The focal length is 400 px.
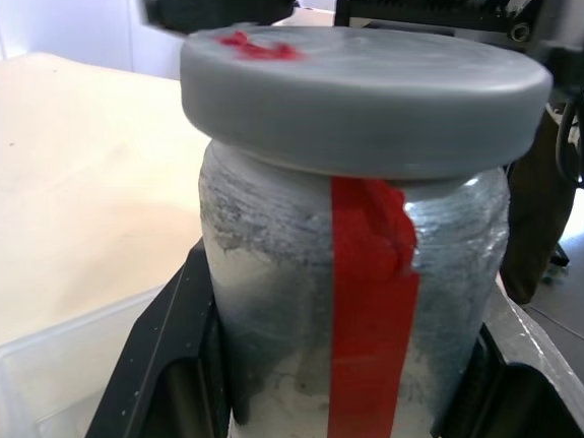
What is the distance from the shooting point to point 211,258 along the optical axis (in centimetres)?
6.2

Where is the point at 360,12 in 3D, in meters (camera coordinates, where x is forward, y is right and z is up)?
(0.119, 0.021, 0.062)

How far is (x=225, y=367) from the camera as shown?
0.069m

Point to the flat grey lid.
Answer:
(362, 97)

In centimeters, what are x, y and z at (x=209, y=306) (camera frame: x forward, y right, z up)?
(6.5, -1.3, -1.4)

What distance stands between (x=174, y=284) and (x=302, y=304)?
0.086ft

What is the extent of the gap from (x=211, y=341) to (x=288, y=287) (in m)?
0.017

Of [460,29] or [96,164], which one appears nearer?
[460,29]

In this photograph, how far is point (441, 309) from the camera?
5.6 cm

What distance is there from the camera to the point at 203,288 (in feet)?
0.223

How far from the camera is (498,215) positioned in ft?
0.191

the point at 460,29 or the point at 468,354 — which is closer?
the point at 468,354

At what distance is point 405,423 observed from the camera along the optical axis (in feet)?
0.210

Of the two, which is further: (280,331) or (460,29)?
(460,29)

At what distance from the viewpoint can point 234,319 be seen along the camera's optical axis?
0.061 meters

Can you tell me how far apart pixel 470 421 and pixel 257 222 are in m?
0.048

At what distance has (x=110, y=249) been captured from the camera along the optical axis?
29.7cm

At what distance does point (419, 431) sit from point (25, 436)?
0.617 ft
